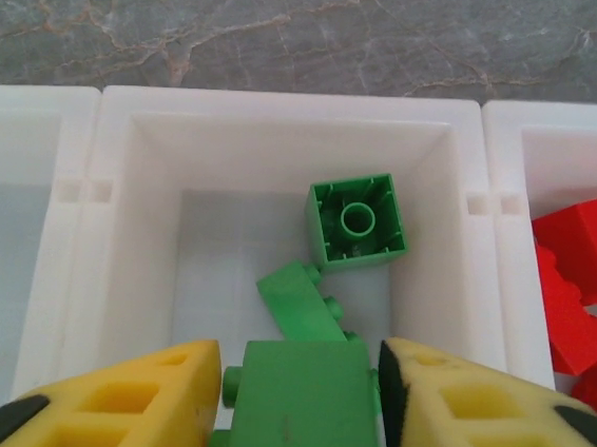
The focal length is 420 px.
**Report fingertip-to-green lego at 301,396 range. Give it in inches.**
0.6 inches

